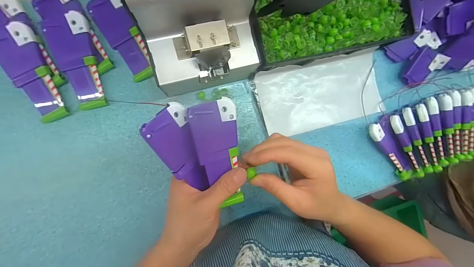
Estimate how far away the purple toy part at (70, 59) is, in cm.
28.4
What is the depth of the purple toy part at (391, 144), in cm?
35.5
